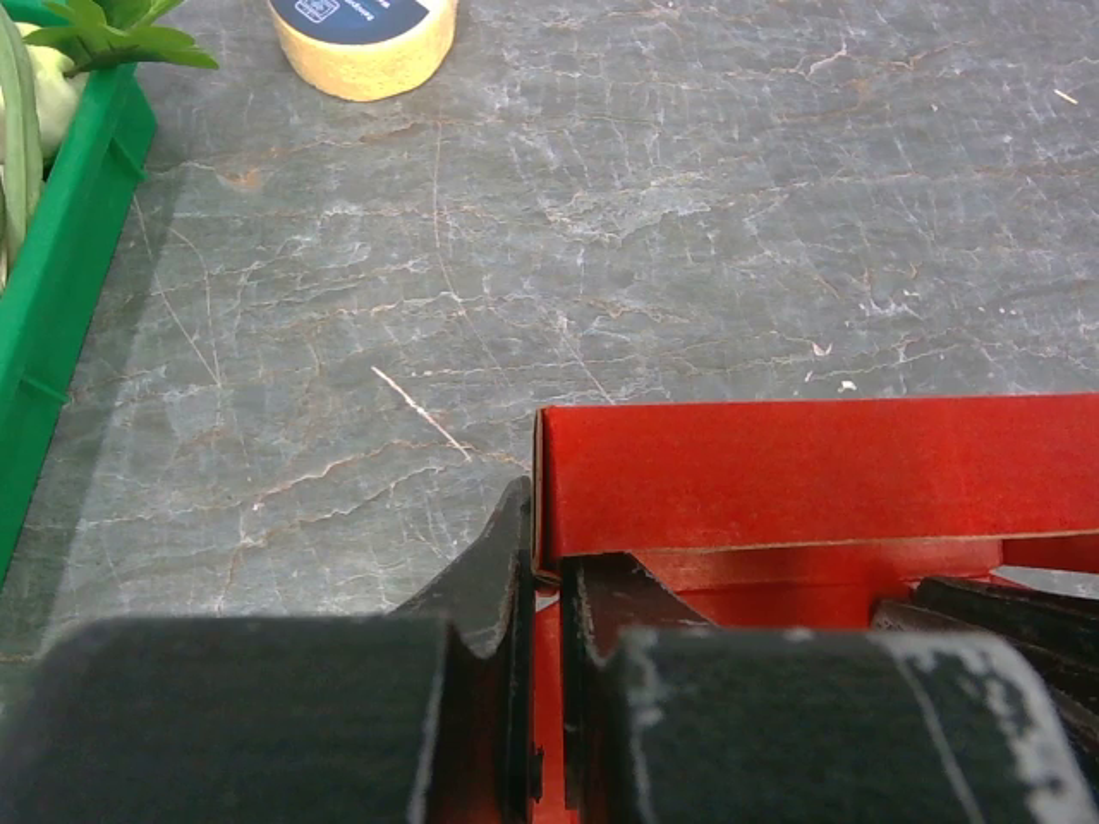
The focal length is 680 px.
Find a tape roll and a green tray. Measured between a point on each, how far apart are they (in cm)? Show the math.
Tape roll: pixel (361, 50), depth ≈ 35.8 cm
Green tray: pixel (47, 304), depth ≈ 28.0 cm
Difference in the image plane ≈ 18.5 cm
Depth difference = 35.8 - 28.0 = 7.8 cm
Straight-line distance = sqrt(difference in the image plane^2 + depth difference^2) = sqrt(18.5^2 + 7.8^2) = 20.1 cm
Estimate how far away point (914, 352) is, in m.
0.382
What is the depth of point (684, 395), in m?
0.358
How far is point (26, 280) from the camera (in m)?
0.272
